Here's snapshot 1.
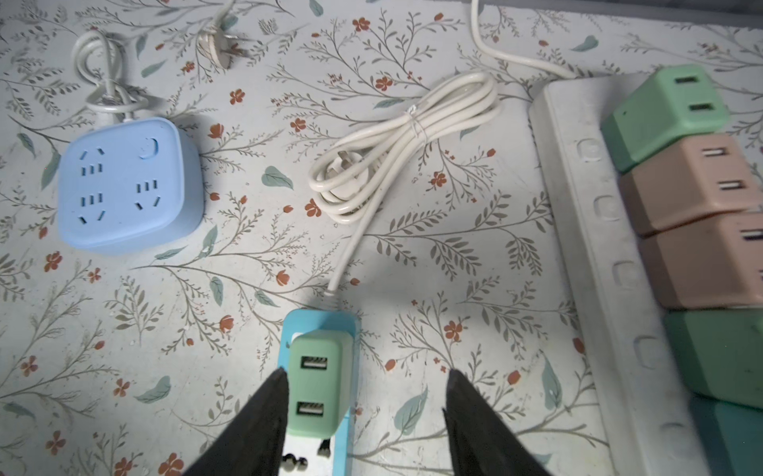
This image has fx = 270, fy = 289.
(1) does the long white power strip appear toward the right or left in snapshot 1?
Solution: right
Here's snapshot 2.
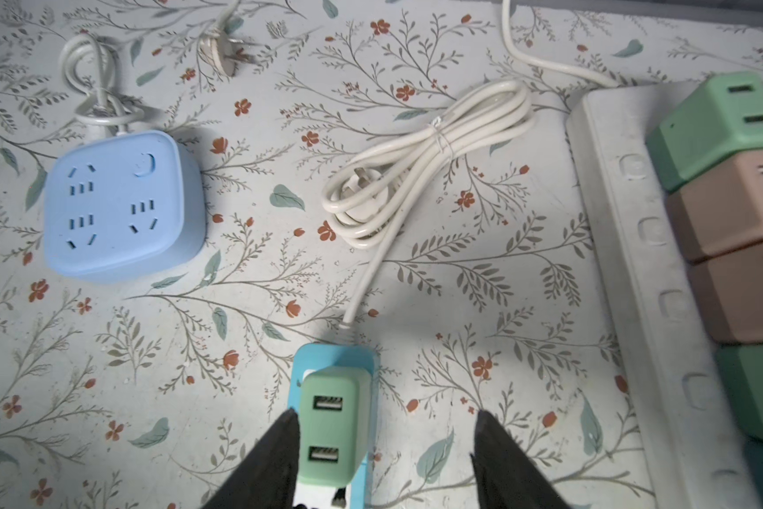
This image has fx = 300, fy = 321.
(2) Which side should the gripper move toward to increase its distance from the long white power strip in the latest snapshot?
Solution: left
